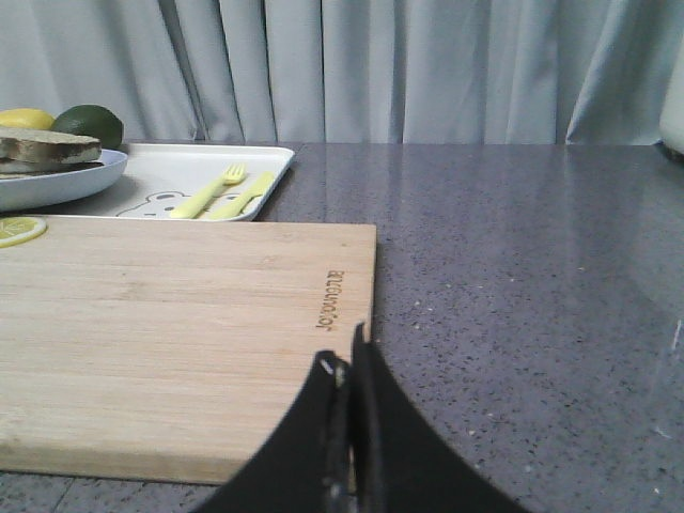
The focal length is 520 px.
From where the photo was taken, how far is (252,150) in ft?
2.196

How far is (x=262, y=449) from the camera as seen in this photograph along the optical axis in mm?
76

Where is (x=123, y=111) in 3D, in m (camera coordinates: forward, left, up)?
(0.776, 0.315, 0.194)

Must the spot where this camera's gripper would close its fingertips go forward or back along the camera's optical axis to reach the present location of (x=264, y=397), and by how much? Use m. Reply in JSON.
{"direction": "forward", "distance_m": 0.111}

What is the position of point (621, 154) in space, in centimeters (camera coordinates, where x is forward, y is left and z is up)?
(68.5, -36.5, 11.6)

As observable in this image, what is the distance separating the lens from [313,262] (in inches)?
13.79

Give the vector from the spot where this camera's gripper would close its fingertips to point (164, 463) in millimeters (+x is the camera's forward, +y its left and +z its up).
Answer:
(85, 69, -51)

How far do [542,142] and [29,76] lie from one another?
0.735m

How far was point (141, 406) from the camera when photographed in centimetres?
22.3

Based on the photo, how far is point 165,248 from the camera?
14.68 inches

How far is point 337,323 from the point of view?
0.281 m

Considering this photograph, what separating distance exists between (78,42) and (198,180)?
1.099ft

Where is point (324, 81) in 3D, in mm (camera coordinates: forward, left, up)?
(740, 20, 228)

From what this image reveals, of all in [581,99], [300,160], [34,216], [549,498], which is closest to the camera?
[549,498]

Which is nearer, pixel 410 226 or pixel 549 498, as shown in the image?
pixel 549 498

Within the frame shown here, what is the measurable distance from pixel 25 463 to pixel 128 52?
0.667 meters

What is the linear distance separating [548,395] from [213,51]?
642 mm

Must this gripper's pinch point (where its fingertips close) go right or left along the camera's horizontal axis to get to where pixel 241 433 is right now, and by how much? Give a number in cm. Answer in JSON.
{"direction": "left", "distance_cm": 4.1}

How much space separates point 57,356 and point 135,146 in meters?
0.483

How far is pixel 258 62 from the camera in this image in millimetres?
731

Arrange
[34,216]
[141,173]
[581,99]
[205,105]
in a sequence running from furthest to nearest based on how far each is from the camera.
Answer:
[205,105]
[581,99]
[141,173]
[34,216]

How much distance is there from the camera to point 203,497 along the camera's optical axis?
7.85 inches

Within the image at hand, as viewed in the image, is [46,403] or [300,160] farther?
[300,160]

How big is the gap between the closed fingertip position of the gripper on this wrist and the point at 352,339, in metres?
0.142

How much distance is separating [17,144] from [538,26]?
60.2 cm

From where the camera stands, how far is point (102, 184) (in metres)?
0.477

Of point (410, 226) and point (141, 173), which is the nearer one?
point (410, 226)
